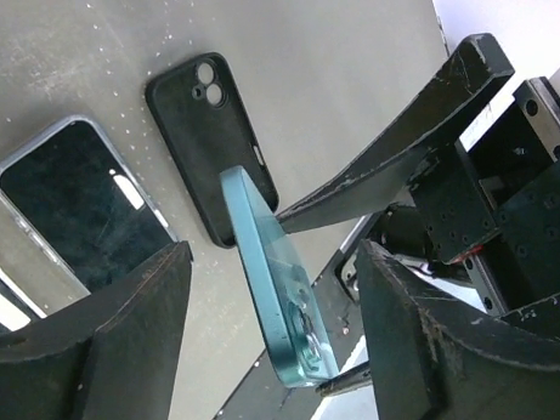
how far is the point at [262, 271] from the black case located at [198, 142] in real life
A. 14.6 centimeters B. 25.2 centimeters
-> B
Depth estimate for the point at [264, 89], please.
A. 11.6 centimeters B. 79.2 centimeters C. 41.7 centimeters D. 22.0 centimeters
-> C
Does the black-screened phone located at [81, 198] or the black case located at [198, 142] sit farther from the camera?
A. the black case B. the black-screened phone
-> A
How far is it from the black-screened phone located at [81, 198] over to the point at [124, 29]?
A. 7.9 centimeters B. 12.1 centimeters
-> B
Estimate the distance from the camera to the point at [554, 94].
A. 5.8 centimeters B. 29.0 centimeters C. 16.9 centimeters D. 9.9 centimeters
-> C
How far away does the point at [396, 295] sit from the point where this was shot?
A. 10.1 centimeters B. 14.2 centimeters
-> A
